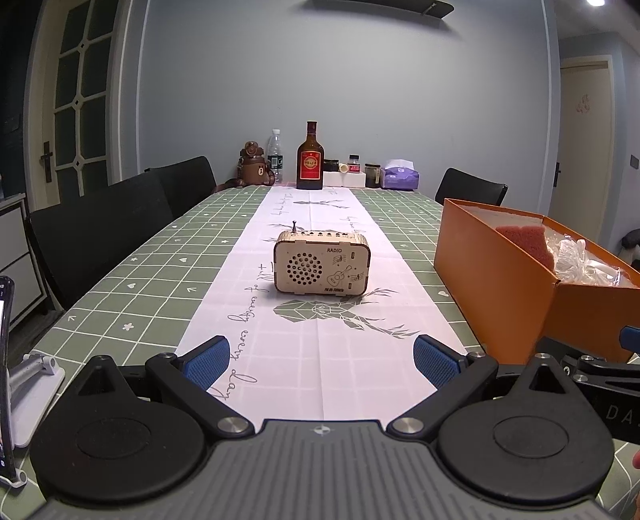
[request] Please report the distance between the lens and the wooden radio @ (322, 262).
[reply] 36.1 cm.
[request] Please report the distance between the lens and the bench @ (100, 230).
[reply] 42.1 cm.
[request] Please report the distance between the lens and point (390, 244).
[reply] 57.6 cm.
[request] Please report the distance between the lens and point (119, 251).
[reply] 45.9 cm.
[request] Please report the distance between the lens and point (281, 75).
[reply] 104.1 cm.
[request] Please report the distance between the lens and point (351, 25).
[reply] 95.5 cm.
